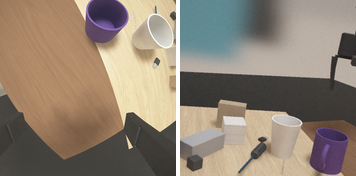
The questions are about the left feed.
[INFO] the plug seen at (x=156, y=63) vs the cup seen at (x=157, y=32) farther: the plug
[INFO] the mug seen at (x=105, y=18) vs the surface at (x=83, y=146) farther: the surface at (x=83, y=146)
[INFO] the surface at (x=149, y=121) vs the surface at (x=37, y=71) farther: the surface at (x=149, y=121)
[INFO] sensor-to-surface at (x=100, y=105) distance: 24.8 cm
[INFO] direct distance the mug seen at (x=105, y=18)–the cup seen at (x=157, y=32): 13.4 cm
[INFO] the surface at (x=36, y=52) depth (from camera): 21.7 cm
